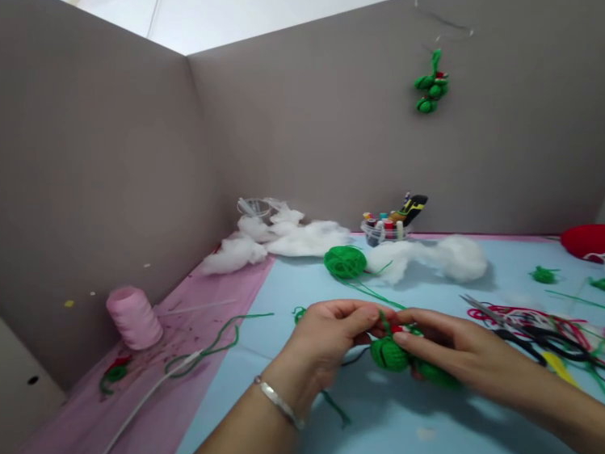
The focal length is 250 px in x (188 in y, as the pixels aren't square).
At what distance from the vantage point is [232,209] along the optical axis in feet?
2.109

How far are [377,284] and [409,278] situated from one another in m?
0.059

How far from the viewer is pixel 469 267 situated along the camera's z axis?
46.4cm

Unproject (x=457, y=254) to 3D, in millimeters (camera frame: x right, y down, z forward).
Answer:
(236, 55, 469)

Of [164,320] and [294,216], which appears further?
[294,216]

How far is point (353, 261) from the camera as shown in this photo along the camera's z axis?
1.576 ft

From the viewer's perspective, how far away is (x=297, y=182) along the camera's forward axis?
638 millimetres

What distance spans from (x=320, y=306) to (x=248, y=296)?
0.200 m

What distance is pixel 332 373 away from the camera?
0.842 ft

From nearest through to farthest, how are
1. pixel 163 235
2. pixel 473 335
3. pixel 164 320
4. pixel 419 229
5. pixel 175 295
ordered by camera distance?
pixel 473 335
pixel 164 320
pixel 175 295
pixel 163 235
pixel 419 229

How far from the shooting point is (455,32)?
0.436 metres

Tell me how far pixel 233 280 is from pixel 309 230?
0.224m

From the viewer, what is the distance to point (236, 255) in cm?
50.7

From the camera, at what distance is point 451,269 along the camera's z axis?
0.476 metres

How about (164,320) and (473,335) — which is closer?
(473,335)

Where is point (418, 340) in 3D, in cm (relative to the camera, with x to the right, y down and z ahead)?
(10.0, 13.5, 27.4)

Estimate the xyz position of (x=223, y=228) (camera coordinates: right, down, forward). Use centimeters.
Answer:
(-21.2, 0.7, 65.1)

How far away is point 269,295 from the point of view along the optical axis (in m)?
0.460

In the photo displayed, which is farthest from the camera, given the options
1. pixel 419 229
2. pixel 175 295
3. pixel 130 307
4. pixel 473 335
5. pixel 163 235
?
pixel 419 229

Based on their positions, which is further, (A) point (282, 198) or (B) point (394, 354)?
(A) point (282, 198)

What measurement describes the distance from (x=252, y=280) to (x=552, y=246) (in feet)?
1.956

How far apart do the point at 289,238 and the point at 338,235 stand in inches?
4.56

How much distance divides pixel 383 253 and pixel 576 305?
24.5 cm
